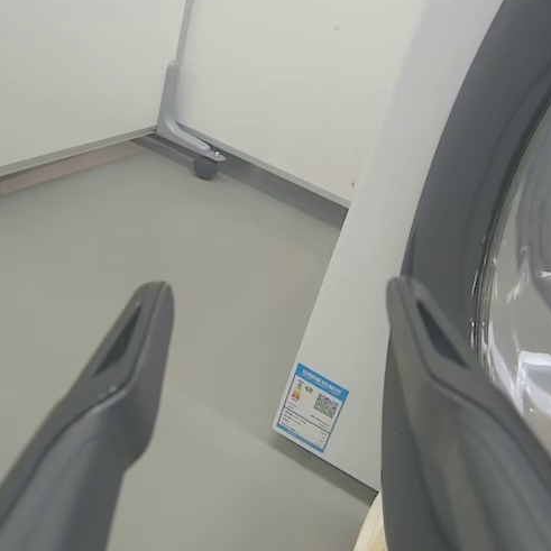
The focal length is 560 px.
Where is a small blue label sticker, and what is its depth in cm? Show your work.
Location: (314, 406)
Edge pixels: (284, 398), (336, 420)
Span in the image = √((336 - 284)² + (420 - 398)²) = 56 px
Physical span ≈ 6.1 cm
Depth = focal length × physical span / span in the image = 560 × 6.1 / 56 = 61.0 cm
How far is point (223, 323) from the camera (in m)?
0.832
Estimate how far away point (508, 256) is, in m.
0.463
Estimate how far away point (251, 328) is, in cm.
83.8
